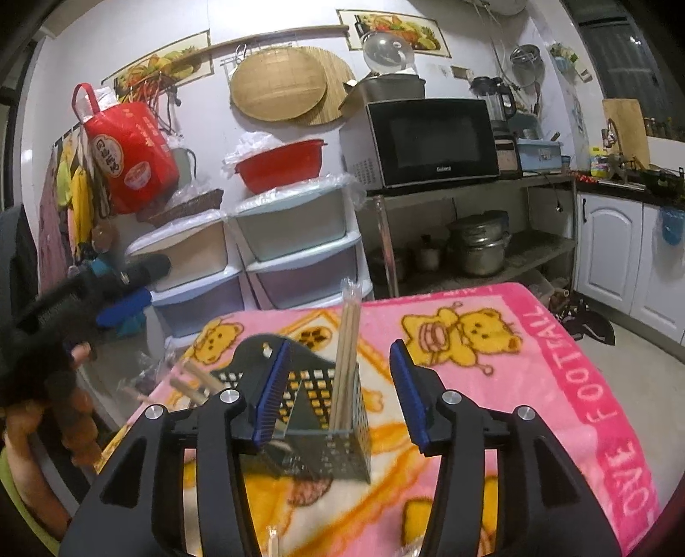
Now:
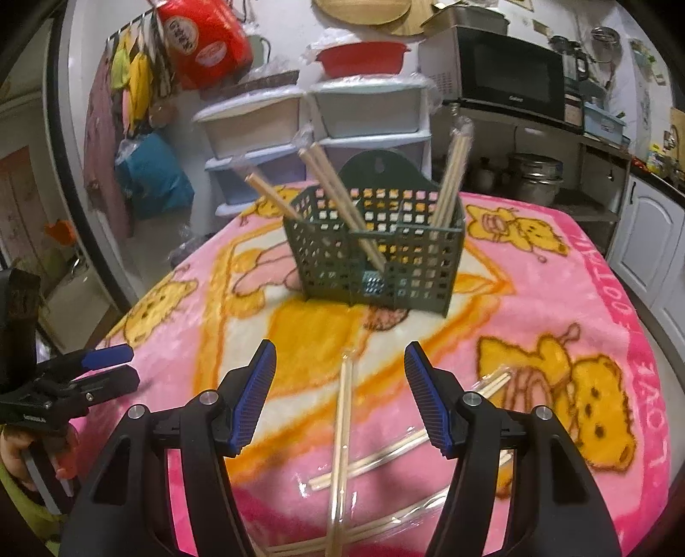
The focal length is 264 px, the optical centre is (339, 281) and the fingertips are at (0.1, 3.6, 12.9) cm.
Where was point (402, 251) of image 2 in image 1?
[304, 446]
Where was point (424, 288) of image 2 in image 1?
[339, 466]
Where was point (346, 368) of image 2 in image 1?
[272, 545]
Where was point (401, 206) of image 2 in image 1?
[302, 385]
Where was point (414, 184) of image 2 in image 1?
[309, 364]
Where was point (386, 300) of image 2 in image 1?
[306, 475]
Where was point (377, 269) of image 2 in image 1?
[290, 453]
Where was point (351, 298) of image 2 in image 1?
[274, 474]
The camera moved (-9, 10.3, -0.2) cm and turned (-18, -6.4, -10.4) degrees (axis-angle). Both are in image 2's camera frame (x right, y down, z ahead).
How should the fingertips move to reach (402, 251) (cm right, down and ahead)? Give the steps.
Match in image 1: (304, 446)
Lens distortion: too large to triangulate
Depth by eye ≈ 24.4 cm
Right of the camera = (x − centre x) × depth ÷ focal length = (402 − 339) × 24.4 ÷ 264 = 5.8 cm
Down from the camera = (y − centre y) × depth ÷ focal length = (251 − 281) × 24.4 ÷ 264 = -2.8 cm
From the fingertips = (right, down, depth) − fingertips = (5.8, -2.8, 24.4) − (0.1, 3.6, 12.9) = (5.7, -6.4, 11.5) cm
Would the fingertips close on that exact spot? no
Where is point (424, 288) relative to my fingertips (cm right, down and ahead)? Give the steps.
Match in image 1: (339, 466)
Lens distortion: too large to triangulate
Depth by eye ≈ 26.5 cm
Right of the camera ≈ 8.9 cm
Down from the camera ≈ 0.7 cm
From the fingertips = (right, down, depth) − fingertips = (8.9, 0.7, 26.5) − (0.1, 3.6, 12.9) = (8.8, -2.9, 13.6) cm
Would the fingertips close on that exact spot? no
